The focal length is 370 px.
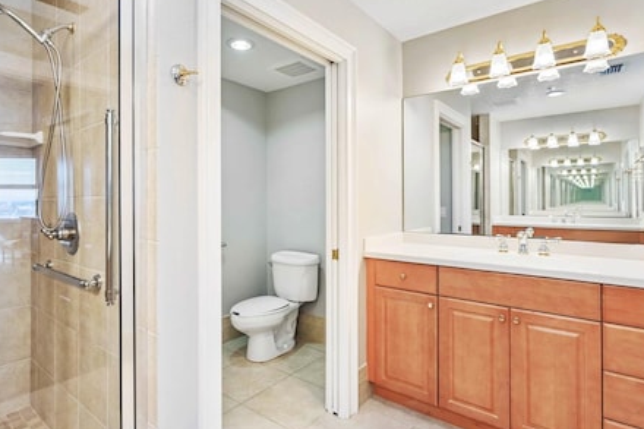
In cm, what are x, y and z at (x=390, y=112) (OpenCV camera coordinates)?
(45, -69, 244)

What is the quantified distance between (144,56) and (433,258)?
5.29 ft

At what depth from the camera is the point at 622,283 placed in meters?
1.50

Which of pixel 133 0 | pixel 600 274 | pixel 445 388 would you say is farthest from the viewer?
pixel 445 388

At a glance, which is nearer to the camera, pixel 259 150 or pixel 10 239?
pixel 10 239

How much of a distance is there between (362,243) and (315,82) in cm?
162

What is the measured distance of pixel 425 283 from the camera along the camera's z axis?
200 centimetres

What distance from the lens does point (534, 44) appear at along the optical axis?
212 centimetres

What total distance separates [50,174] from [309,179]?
1934 mm

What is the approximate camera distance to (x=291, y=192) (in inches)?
130

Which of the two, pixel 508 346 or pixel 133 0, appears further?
pixel 508 346

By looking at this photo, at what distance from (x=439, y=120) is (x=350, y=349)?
5.23ft

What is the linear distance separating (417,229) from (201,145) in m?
1.70

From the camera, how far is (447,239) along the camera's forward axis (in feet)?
8.07

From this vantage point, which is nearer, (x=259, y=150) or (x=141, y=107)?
(x=141, y=107)

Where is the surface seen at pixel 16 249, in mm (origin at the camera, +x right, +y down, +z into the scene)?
(-1471, 166, 1728)

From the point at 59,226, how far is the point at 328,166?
133 cm

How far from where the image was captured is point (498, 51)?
2.16 meters

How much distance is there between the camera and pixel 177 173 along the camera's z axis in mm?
1240

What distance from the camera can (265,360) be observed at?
9.07ft

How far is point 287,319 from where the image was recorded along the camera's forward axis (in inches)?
117

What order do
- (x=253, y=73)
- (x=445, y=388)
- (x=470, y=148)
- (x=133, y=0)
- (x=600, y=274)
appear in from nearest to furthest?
(x=133, y=0), (x=600, y=274), (x=445, y=388), (x=470, y=148), (x=253, y=73)

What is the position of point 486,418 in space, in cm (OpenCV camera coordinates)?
(79, 98, 184)
